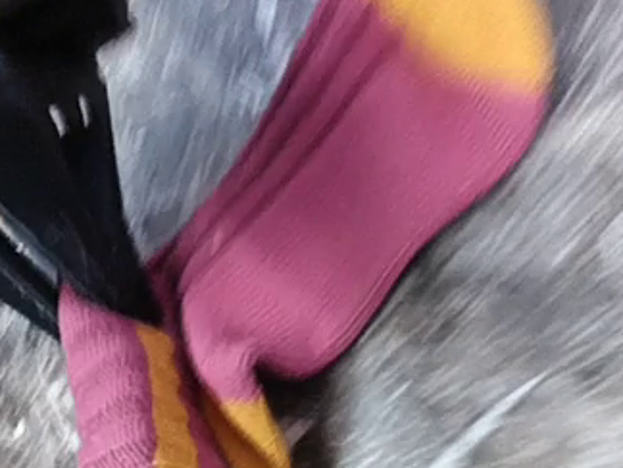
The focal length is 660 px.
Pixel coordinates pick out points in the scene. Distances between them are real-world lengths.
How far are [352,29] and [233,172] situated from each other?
0.172ft

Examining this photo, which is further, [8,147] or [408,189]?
[408,189]

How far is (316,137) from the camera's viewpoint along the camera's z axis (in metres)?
0.17

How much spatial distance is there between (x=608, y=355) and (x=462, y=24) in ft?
0.29

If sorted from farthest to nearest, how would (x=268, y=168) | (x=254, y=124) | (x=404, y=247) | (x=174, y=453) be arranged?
(x=254, y=124) > (x=268, y=168) > (x=404, y=247) > (x=174, y=453)

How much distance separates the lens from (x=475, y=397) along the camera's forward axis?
0.14m

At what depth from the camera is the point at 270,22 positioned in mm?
220

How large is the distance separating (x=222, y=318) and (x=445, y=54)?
0.09 m

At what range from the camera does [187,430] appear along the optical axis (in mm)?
135

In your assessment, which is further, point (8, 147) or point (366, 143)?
point (366, 143)

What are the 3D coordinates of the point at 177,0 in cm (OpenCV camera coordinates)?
(-5.5, -9.6, 25.7)

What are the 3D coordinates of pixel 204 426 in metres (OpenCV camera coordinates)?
(-0.023, 0.042, 0.140)

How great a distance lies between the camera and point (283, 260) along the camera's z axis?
16.7cm

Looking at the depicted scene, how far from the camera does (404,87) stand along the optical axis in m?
0.17

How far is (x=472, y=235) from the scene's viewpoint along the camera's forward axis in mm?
152

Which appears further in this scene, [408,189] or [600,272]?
[408,189]

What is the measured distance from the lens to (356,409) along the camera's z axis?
15.0cm

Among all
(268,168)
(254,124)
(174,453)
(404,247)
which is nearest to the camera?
(174,453)

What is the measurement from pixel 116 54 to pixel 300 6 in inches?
3.77

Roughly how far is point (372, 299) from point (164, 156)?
102mm

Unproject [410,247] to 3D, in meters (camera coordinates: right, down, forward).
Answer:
(0.023, 0.003, 0.155)

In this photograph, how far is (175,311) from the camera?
0.17 metres
